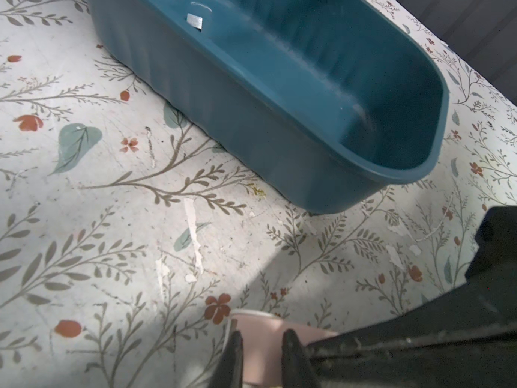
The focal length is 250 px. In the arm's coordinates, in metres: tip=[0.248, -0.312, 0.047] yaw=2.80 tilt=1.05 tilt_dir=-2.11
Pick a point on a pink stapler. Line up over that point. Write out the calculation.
Pink stapler: at (261, 359)
Going straight down, the gripper lands at: (257, 347)
Offset right in the picture ≈ 0.001 m
Offset up in the picture ≈ -0.004 m
Picture right, in the arm's axes = (cos(yaw), sin(yaw)) = (cos(2.80), sin(2.80)) = (-0.942, 0.335)
Picture up, in the arm's axes = (-sin(yaw), cos(yaw)) = (-0.335, -0.942)
Move = offset right × picture right + offset up × picture up = 0.001 × (-0.942, 0.335) + (-0.004) × (-0.335, -0.942) = (0.000, 0.004) m
New position = tip + move = (0.248, -0.312) + (0.000, 0.004) = (0.248, -0.308) m
Distance to move = √(0.000² + 0.004²) = 0.004 m
Lined up before the move (within 0.02 m)? 0.004 < 0.02, so yes
